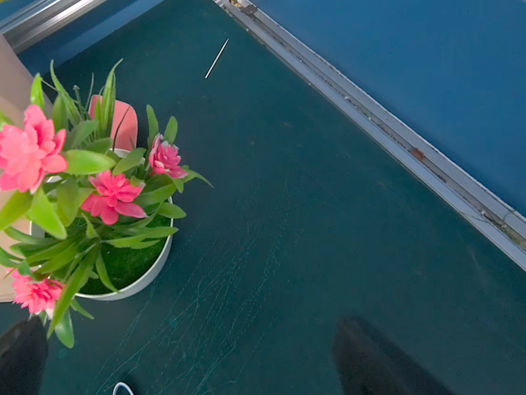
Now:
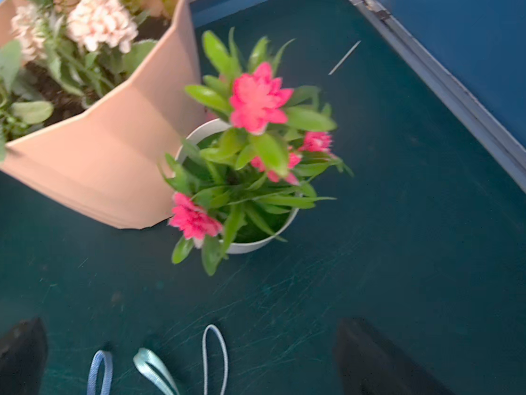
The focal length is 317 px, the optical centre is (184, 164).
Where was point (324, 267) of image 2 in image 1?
[226, 278]
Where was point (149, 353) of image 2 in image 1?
out of view
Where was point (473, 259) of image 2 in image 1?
[354, 228]
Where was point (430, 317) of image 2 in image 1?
[327, 300]
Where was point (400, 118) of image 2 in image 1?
[272, 106]
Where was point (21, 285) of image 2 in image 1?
out of view
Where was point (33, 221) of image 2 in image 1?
out of view
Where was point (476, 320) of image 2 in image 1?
[366, 289]
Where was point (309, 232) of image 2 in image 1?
[207, 245]
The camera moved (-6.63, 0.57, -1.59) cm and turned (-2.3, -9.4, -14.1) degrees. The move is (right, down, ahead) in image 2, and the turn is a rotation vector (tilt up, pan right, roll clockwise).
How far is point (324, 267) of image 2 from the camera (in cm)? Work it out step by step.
In image 1: (226, 278)
Lens distortion: small, but non-square pixels can throw off triangulation
Depth: about 27.7 cm
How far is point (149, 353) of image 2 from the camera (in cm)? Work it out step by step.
In image 1: out of view, so can't triangulate
Depth: about 26.9 cm
